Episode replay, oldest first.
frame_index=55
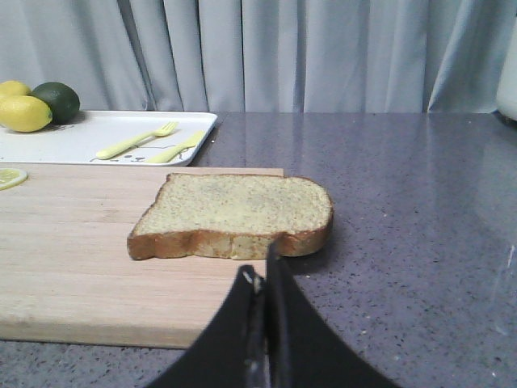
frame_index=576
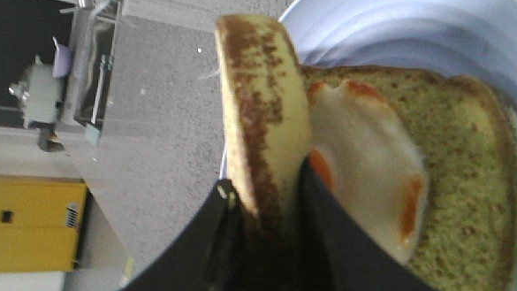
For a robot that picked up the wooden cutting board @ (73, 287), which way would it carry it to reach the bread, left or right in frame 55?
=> right
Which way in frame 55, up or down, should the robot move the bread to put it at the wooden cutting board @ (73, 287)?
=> down
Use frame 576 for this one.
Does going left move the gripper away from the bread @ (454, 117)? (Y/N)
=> Y
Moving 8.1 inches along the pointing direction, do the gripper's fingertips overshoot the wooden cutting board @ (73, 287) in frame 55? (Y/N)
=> Y
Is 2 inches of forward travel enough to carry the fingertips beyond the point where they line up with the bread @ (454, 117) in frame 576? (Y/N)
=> Y
